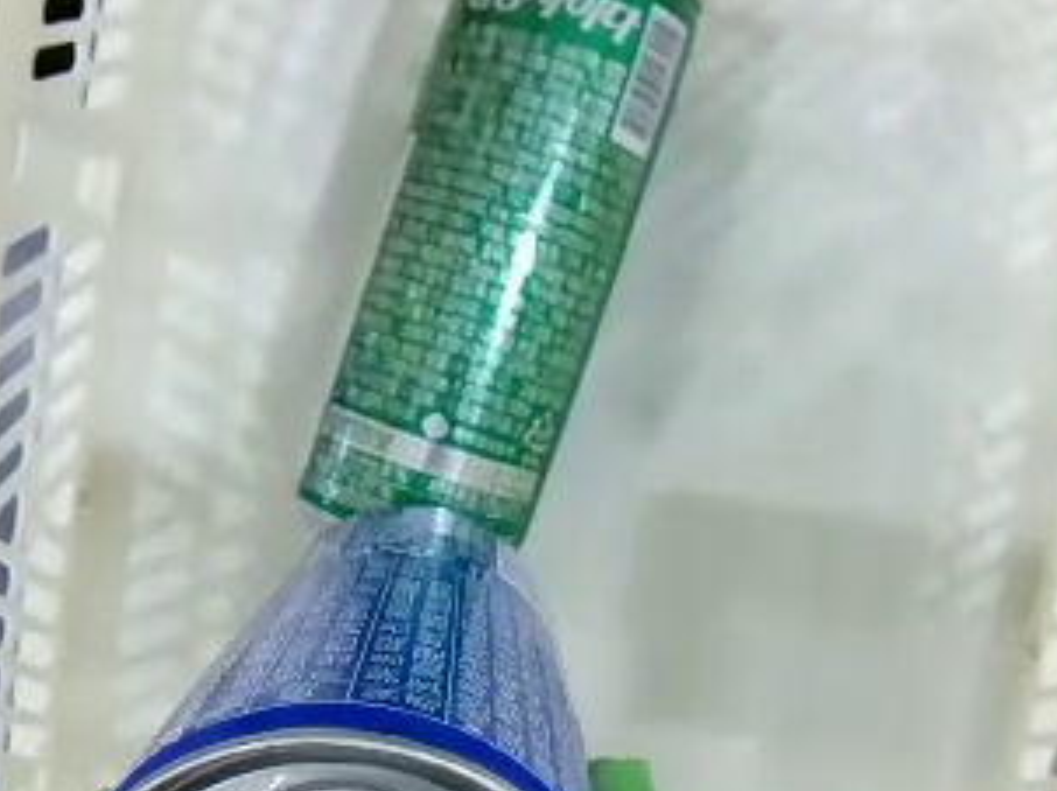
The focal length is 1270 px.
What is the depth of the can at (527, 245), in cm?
25.7
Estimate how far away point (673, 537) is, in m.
0.29
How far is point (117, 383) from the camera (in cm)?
30.2
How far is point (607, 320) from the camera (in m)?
0.29
